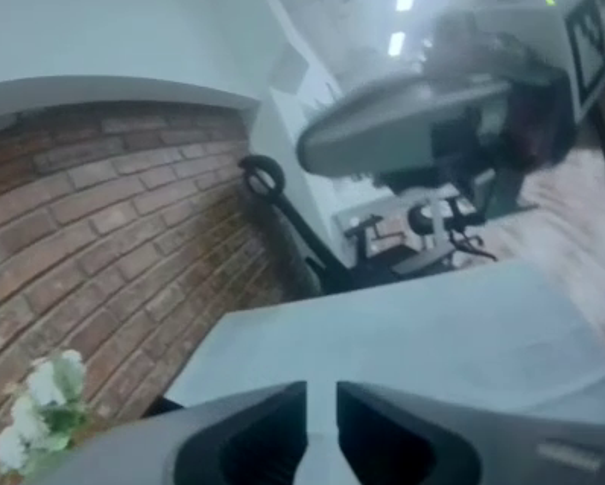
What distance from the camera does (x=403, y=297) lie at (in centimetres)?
41.0

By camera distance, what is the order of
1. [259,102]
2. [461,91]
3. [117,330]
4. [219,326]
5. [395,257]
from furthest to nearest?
[395,257], [259,102], [219,326], [117,330], [461,91]

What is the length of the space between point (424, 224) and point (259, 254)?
3.467 ft

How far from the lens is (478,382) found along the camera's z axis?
0.665ft

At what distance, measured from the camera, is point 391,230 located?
2367 millimetres

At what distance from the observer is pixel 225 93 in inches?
28.90

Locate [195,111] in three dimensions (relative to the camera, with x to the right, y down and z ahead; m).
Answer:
(-0.389, -0.483, 0.752)

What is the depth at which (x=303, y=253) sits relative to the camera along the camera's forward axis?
1.169 m

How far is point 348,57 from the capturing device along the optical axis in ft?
12.110

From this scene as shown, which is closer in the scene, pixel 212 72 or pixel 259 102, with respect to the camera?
pixel 212 72

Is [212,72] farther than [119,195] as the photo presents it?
Yes

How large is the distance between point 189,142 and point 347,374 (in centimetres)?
79.8

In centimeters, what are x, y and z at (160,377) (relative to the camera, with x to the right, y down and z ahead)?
(-32.5, 29.6, 41.6)

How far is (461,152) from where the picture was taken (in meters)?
0.089

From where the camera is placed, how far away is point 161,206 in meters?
0.562

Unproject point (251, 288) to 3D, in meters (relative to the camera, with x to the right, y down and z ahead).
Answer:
(-0.186, 0.163, 0.807)

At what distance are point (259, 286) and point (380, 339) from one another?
58.7 centimetres

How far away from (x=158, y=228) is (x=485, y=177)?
0.638m

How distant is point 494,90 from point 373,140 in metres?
0.059

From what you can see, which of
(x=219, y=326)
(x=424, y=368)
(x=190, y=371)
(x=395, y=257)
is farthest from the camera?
(x=395, y=257)

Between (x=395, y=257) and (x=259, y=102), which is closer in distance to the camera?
(x=259, y=102)

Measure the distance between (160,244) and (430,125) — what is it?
24.05 inches

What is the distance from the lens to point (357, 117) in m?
0.094
